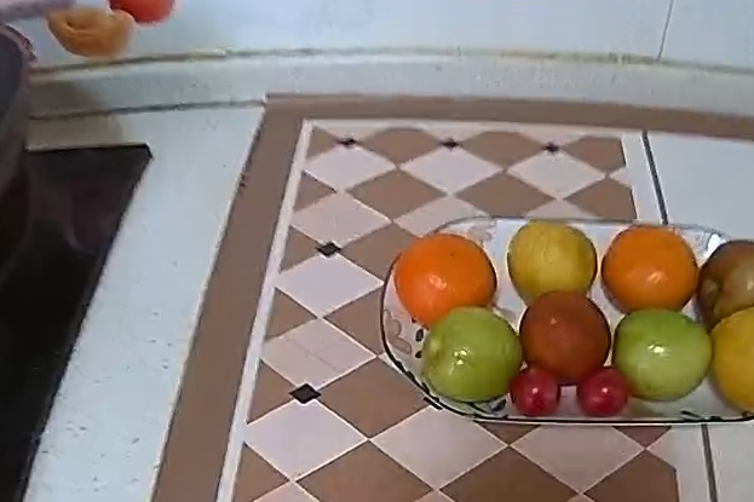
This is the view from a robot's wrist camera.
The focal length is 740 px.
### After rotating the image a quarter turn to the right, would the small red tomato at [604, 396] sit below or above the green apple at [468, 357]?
Below.

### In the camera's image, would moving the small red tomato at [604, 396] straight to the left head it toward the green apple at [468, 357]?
Yes.

